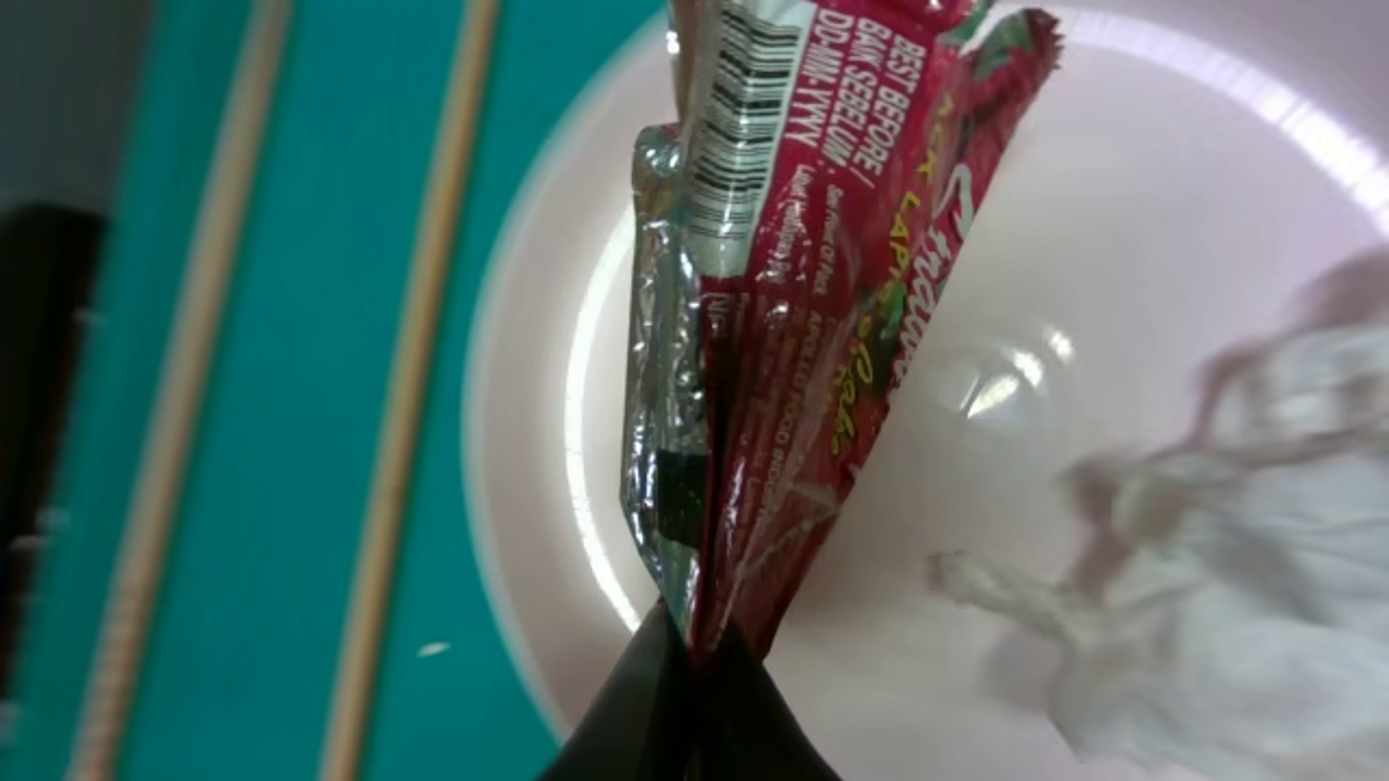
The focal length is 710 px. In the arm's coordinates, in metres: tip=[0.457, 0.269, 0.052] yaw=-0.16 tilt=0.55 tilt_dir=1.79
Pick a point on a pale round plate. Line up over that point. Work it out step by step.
Pale round plate: pixel (1183, 224)
Going straight down, the gripper lands at: (741, 581)
Offset right in the image: about 0.079 m
Offset up in the image: about 0.065 m
Image right, in the arm's axes = (cos(yaw), sin(yaw)) = (cos(-0.16), sin(-0.16)) = (0.987, -0.159)
Image up, in the arm's axes = (-sin(yaw), cos(yaw)) = (0.159, 0.987)
Move = offset right * image right + offset up * image up = 0.079 * (0.987, -0.159) + 0.065 * (0.159, 0.987) = (0.088, 0.052) m
Goal = tip + move = (0.457, 0.269) + (0.088, 0.052) = (0.545, 0.321) m
Distance to move = sqrt(0.088^2 + 0.052^2) = 0.102 m
Lined up before moving (within 0.02 m)? 0.102 >= 0.02, so no
